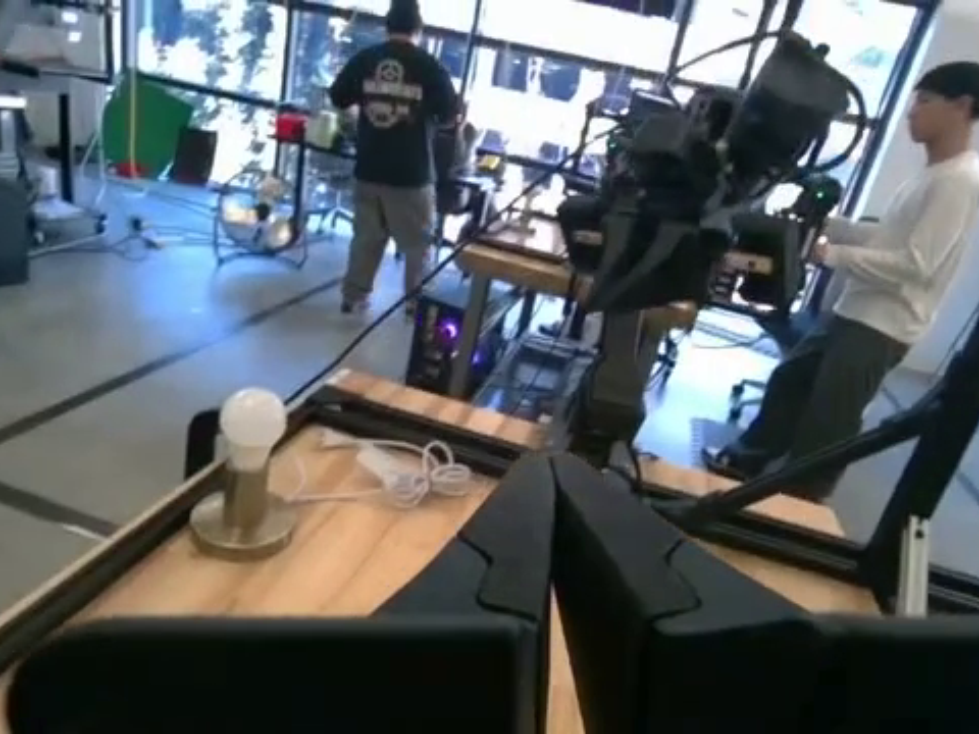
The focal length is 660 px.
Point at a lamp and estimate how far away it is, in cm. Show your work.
Location: (245, 518)
Edge pixels: (230, 560), (278, 397)
Size in pixels = √((278 - 230)² + (560 - 397)²) = 170 px
Physical size ≈ 15.8 cm
Distance from the camera = focal length · physical size / size in pixels = 660 · 15.8 / 170 = 61.3 cm
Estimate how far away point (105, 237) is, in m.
4.146
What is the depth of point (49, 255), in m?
3.769
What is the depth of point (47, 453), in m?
2.146
